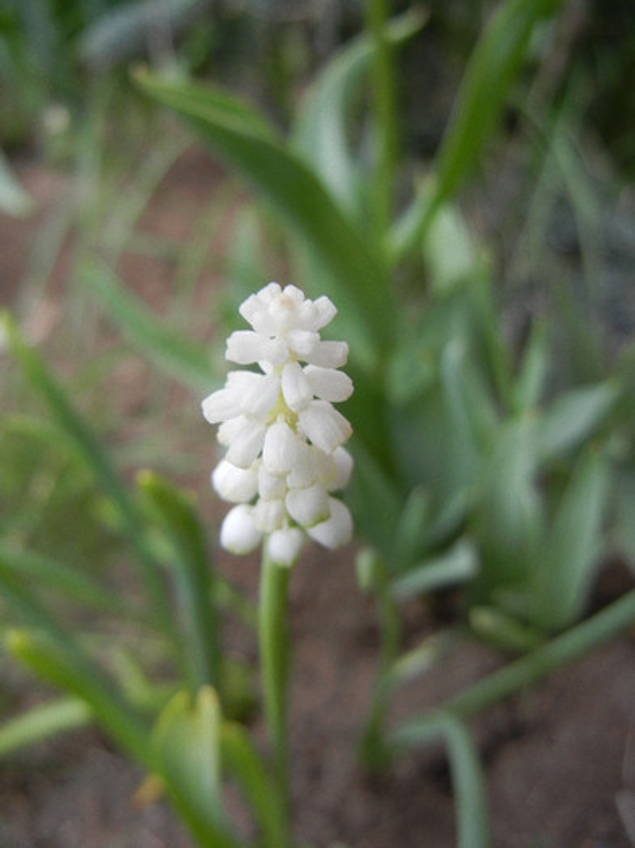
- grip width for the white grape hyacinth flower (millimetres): 14
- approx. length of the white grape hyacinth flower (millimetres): 26
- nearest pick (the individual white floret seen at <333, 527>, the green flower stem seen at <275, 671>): individual white floret
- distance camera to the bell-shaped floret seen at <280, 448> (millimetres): 129
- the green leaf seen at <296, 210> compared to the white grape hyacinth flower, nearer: white grape hyacinth flower
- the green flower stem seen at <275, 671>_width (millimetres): 3
